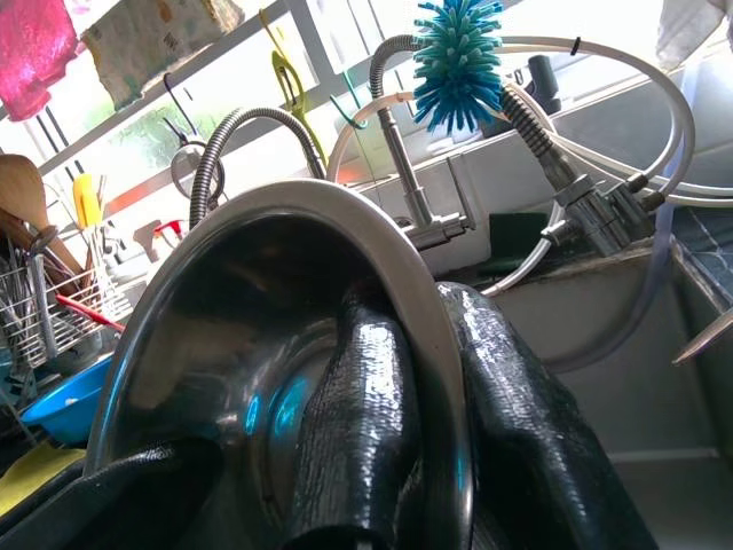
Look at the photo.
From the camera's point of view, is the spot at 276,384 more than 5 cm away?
Yes.
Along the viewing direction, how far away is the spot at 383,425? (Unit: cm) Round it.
About 5 cm.
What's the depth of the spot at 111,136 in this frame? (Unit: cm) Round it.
About 68 cm.
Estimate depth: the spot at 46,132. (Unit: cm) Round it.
About 73 cm.
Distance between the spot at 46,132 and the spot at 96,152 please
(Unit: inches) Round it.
About 4 in.
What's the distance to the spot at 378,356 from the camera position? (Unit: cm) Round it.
About 6 cm.
